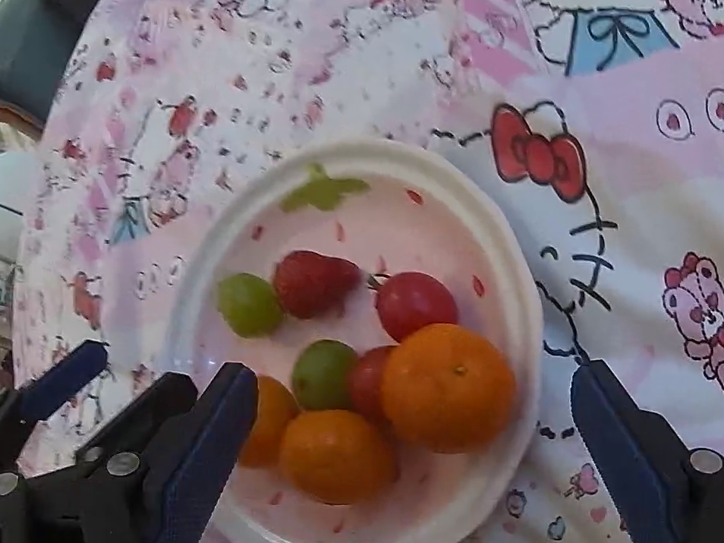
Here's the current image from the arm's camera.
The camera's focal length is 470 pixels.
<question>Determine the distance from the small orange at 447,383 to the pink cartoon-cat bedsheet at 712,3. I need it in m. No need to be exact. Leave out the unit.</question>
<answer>0.19</answer>
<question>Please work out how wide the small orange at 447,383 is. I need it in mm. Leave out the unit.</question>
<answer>43</answer>
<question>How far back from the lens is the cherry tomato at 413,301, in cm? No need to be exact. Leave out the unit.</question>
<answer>17</answer>
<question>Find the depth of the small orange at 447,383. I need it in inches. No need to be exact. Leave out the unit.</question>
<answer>6</answer>
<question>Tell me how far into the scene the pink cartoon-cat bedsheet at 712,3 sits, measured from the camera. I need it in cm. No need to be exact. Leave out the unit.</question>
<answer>15</answer>
